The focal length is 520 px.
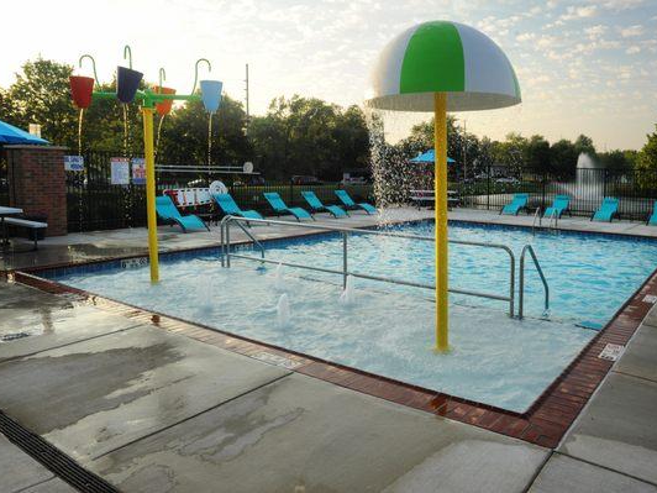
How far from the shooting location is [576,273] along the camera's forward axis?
11.2 metres

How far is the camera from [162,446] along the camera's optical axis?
3494mm

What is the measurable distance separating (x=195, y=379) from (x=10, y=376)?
1.70m

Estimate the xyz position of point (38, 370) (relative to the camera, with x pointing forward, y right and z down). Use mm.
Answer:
(4888, -2703, 1153)

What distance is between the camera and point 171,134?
4525 cm

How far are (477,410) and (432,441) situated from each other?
688mm

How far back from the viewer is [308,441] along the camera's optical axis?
3.51 m

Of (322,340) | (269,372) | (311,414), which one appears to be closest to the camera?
(311,414)

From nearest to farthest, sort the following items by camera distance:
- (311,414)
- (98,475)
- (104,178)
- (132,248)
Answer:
1. (98,475)
2. (311,414)
3. (132,248)
4. (104,178)

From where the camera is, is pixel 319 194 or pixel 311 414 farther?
pixel 319 194

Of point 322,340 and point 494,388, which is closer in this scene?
point 494,388

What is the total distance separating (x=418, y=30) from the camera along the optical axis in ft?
15.5

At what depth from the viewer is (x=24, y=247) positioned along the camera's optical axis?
40.0 ft

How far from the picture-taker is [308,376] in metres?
4.69

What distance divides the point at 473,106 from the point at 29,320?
597 cm

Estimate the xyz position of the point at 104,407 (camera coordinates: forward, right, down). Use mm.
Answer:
(4102, -1760, 1262)

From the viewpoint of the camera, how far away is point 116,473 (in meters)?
3.19

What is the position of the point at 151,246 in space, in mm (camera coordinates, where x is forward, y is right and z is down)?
(8479, -2882, -1)

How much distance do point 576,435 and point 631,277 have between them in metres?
8.52

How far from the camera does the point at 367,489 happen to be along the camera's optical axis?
2.97 meters

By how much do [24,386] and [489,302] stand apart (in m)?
6.89

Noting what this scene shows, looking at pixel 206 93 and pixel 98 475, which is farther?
pixel 206 93

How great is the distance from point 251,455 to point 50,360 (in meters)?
2.87
